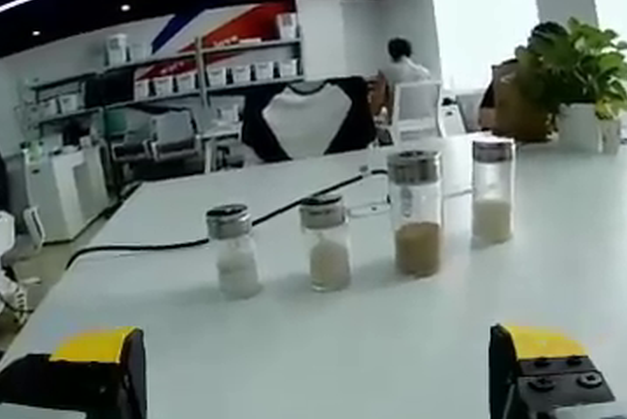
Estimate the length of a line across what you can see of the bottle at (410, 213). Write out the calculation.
Actual size ≈ 5.1 cm
Endpoints: (391, 214), (442, 212)
Size in pixels = √((442 − 391)² + (214 − 212)²) = 51 px
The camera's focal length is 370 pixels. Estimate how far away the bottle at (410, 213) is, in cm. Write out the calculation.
Distance = focal length × actual size ÷ size in pixels = 370 × 5.1 ÷ 51 = 37.0 cm
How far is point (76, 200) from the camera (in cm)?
290.0
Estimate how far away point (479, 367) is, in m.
0.214
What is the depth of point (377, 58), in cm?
525.9
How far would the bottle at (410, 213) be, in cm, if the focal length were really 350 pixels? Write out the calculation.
Distance = focal length × actual size ÷ size in pixels = 350 × 5.1 ÷ 51 = 35.0 cm
